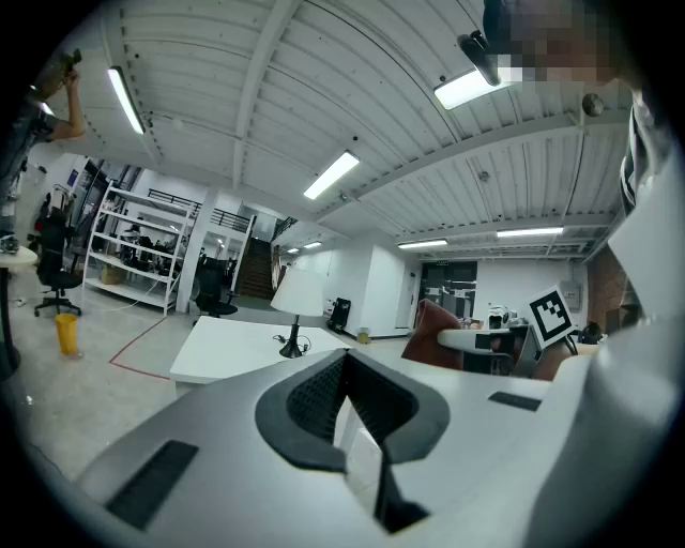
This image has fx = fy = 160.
Prompt: Tell me the distance from the camera to the spot at column 241, row 262. Use centimeters.
Response: 458

Prompt: Which is nearer to us in this shot, the spot at column 409, row 228 or the spot at column 288, row 128?
Response: spot at column 288, row 128

Prompt: What depth does the camera see the spot at column 280, row 186 at in centimeters?
Response: 296

Prompt: does the spot at column 413, row 145 sit further than 70cm away from the lens
Answer yes or no.
Response: yes

Prompt: depth of the spot at column 321, row 181
Use centimeters.
Response: 202

